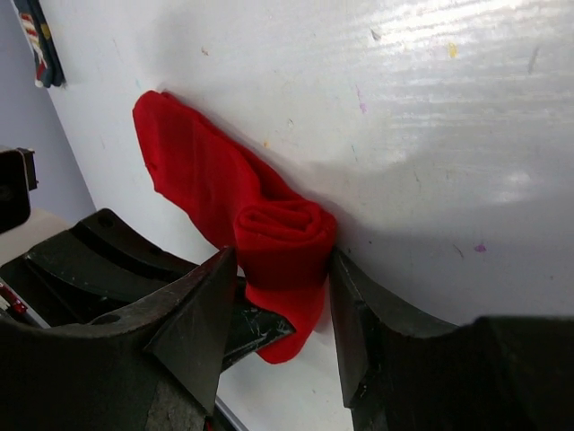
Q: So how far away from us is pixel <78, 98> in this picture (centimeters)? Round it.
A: 40 centimeters
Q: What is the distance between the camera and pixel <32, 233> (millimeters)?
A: 179 millimeters
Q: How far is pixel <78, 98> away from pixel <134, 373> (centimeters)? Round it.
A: 44 centimeters
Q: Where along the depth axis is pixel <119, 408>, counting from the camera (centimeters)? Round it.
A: 6 centimeters
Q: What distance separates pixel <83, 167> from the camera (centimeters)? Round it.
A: 54 centimeters
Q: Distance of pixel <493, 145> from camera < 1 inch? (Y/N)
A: N
